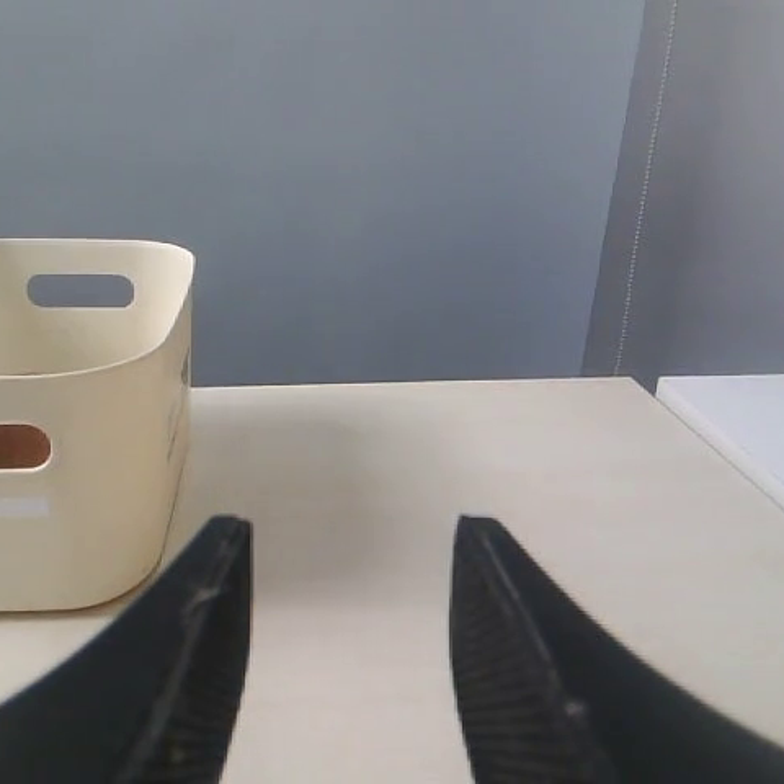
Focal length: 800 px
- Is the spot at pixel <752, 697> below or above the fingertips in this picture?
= below
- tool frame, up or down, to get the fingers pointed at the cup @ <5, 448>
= down
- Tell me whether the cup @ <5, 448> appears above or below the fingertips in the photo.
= above
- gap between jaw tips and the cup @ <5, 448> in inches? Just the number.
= 17.1
